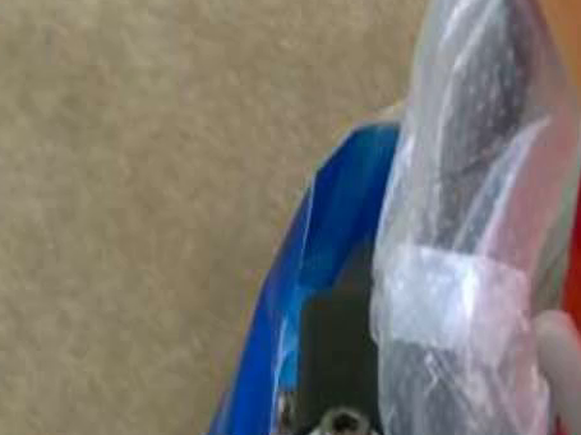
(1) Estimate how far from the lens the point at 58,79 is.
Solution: 44.1 centimetres
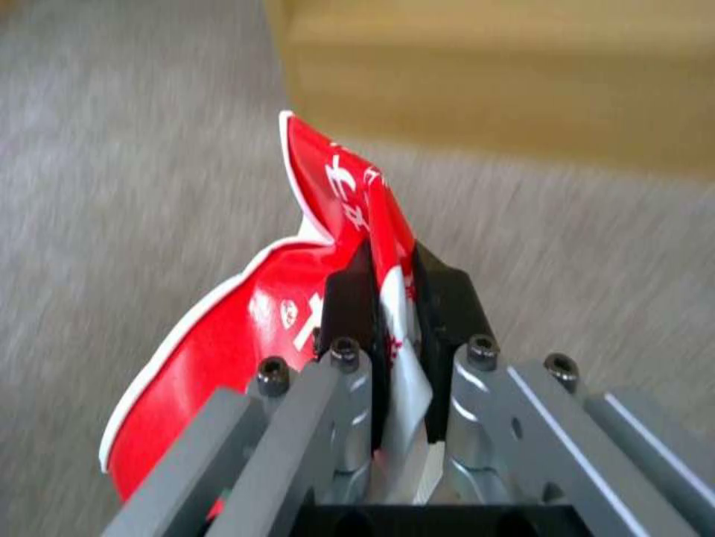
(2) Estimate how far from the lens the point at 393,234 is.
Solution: 12.9 centimetres
